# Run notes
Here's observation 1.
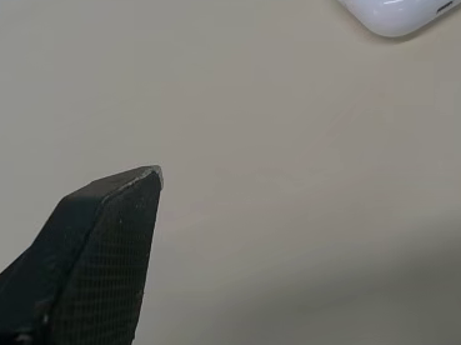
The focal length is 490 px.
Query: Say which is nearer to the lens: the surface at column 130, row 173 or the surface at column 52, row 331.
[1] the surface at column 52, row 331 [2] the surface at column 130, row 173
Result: [1]
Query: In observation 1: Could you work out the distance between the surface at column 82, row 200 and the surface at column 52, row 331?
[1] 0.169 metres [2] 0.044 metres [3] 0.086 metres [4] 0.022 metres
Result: [4]
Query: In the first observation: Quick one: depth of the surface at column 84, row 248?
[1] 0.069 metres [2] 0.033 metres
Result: [1]
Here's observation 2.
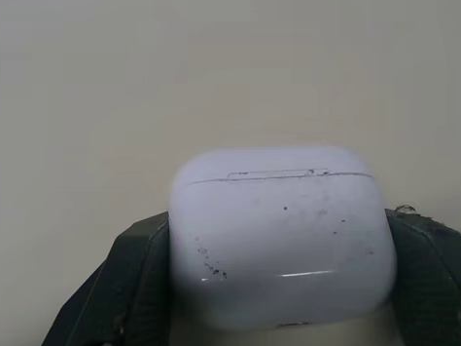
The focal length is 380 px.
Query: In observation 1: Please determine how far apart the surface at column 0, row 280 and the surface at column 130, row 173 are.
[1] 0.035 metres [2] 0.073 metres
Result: [1]
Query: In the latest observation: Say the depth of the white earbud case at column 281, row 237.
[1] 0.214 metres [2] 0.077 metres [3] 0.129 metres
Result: [2]
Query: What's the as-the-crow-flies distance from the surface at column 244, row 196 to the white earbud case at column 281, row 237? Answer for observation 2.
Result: 0.012 metres.
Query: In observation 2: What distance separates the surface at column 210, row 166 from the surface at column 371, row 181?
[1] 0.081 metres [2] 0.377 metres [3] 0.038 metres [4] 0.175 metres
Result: [3]
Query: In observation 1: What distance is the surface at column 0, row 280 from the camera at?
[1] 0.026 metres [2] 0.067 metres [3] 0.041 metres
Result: [2]
